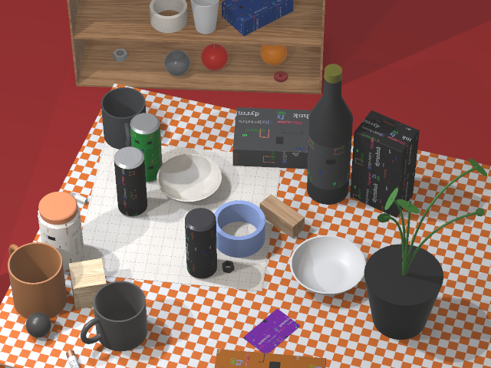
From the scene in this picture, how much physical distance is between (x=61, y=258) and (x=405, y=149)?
0.618 meters

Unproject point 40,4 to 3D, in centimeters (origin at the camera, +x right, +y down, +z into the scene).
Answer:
(-54.5, -47.5, 459.9)

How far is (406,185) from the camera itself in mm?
3082

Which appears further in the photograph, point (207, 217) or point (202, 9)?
point (202, 9)

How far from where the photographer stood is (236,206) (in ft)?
10.079

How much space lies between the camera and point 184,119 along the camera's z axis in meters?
3.276

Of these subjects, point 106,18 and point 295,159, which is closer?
point 295,159

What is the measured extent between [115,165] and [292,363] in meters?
0.483

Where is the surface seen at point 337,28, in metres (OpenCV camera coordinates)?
(0.240, -0.406, 4.534)

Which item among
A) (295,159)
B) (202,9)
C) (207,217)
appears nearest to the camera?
(207,217)

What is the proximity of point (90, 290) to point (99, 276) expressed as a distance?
2.8 cm

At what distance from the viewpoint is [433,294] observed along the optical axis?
9.319ft

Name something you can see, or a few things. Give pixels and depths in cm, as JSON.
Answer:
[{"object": "mug", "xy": [37, 279], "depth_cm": 301.1}, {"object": "card", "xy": [271, 331], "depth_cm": 293.7}]

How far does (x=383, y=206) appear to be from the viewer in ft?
10.191

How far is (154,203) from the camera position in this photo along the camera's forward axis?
3.132m

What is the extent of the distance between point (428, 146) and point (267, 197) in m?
1.227

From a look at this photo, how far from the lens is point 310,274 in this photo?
3016 millimetres

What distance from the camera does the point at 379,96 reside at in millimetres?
4364
